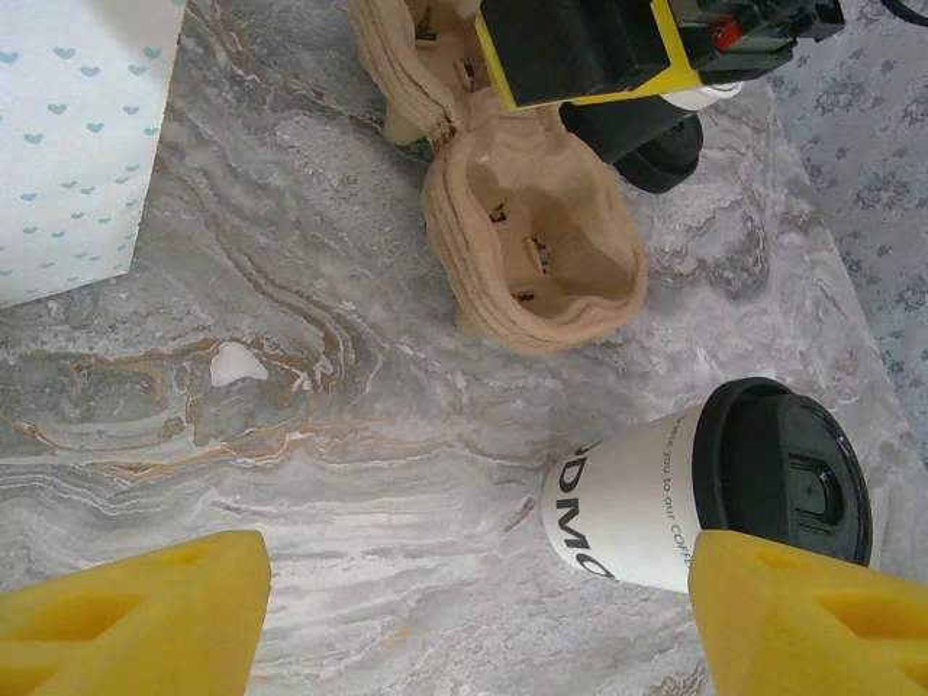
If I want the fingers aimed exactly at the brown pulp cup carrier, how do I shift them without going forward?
right by 2.7 centimetres / up by 0.0 centimetres
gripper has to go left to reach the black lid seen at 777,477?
no
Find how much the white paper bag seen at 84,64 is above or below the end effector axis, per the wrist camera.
up by 7.4 centimetres
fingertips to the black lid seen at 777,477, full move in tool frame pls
right by 9.7 centimetres / down by 4.5 centimetres / forward by 8.0 centimetres
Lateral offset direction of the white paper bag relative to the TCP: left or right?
left
